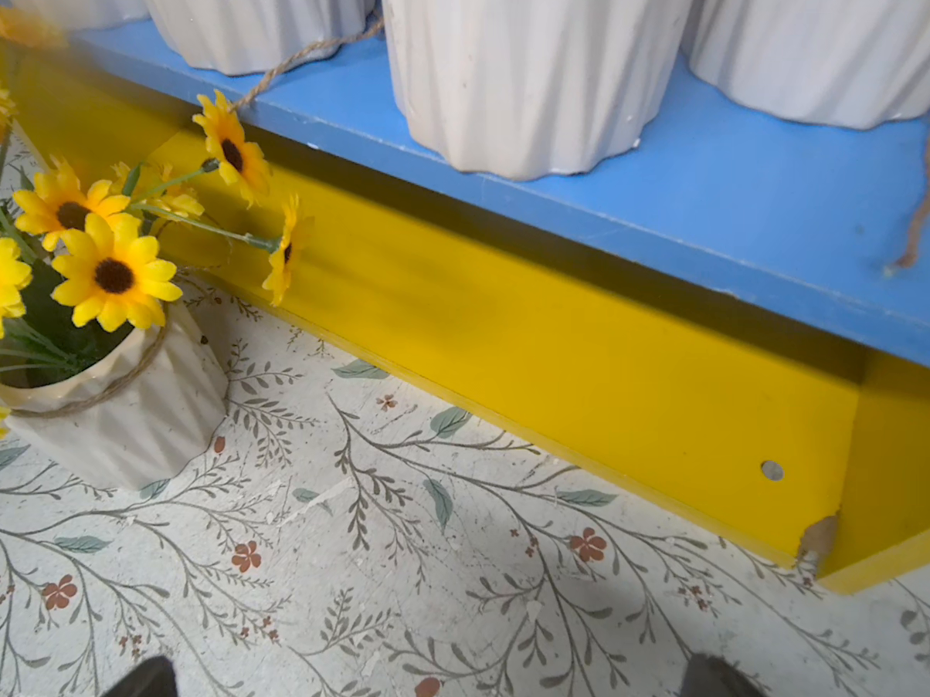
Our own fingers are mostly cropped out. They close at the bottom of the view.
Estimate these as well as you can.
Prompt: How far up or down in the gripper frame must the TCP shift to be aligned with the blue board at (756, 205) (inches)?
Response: Move the gripper 2.6 in up.

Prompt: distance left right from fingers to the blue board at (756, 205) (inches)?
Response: Approximately 3.7 in right.

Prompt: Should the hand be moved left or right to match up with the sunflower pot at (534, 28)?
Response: The sunflower pot at (534, 28)? right.

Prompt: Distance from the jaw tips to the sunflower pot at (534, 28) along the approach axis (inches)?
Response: Close to 3.6 in.

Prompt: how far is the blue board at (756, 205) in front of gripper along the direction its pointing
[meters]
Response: About 0.102 m, forward only.

